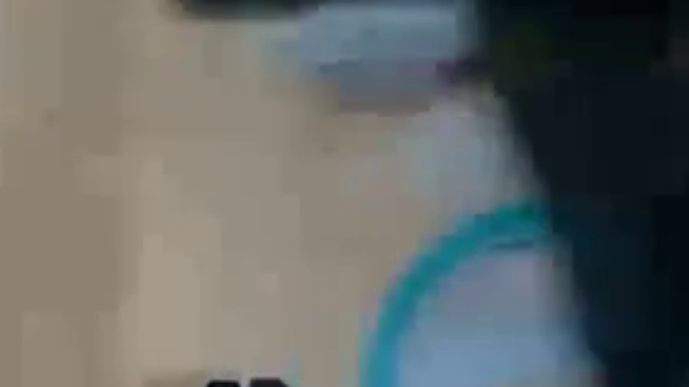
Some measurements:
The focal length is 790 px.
The spot at <376, 120> has a depth from the camera of 32 cm.
Of the spot at <661, 249> and the spot at <108, 152>, the shallower in depth is the spot at <661, 249>.
Measured in 3D, the distance from the spot at <661, 249> to the spot at <315, 225> is 16 cm.
Of the spot at <166, 268> and the spot at <383, 54>, the camera is farther from the spot at <383, 54>.
From the viewpoint of this photo, the spot at <315, 225> is 30 cm away.
The camera is separated from the spot at <678, 327> by 15 cm.
The distance from the spot at <678, 327> to the spot at <383, 54> is 22 cm.
